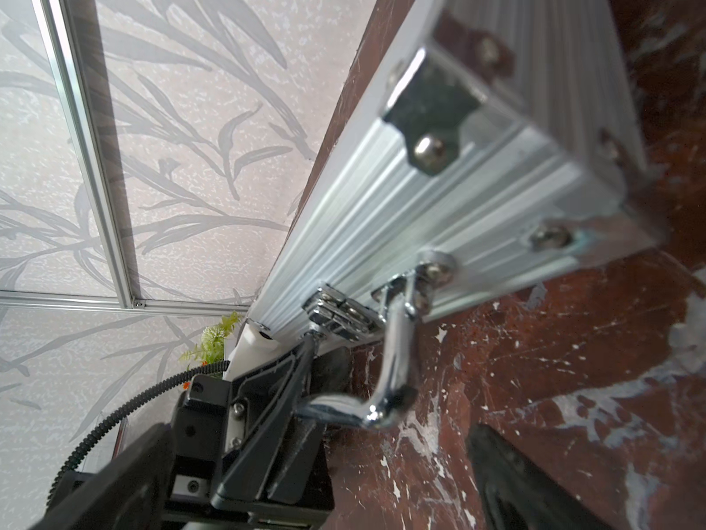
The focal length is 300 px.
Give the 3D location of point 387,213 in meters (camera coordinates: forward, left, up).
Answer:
(0.078, -0.008, 0.012)

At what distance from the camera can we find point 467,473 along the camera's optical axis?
210mm

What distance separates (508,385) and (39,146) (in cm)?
74.2

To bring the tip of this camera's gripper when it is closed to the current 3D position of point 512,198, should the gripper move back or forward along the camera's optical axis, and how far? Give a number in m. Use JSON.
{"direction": "back", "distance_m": 0.028}

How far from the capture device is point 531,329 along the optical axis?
183 mm

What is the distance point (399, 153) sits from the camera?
0.065m

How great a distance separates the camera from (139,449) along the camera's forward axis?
0.241 feet

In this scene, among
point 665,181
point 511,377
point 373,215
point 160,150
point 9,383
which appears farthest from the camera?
point 9,383

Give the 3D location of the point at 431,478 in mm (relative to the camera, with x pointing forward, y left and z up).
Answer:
(237, -58, -153)

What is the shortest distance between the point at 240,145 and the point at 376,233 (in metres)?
0.549

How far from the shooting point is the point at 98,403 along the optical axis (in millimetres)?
686

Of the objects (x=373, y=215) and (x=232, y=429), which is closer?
(x=373, y=215)

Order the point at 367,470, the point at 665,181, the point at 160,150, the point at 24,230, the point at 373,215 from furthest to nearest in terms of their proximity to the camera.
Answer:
the point at 24,230, the point at 160,150, the point at 367,470, the point at 665,181, the point at 373,215

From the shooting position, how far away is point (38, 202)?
1.746 feet

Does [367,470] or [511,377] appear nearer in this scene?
[511,377]

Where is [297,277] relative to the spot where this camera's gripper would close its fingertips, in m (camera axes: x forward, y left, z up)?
(0.030, 0.013, 0.046)

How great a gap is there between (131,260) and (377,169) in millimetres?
868

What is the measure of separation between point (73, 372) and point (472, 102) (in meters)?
1.029

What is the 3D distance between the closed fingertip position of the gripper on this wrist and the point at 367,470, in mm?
264

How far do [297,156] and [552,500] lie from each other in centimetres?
59.5

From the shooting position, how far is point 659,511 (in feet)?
0.438

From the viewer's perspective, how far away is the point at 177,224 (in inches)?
25.72

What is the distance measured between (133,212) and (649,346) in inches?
30.62

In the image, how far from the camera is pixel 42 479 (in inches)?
22.62

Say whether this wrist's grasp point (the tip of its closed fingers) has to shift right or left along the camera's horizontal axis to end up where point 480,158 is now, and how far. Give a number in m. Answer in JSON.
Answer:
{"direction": "right", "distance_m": 0.036}

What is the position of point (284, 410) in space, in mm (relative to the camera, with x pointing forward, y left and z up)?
(148, 36, -69)

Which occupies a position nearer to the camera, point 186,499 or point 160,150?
point 186,499
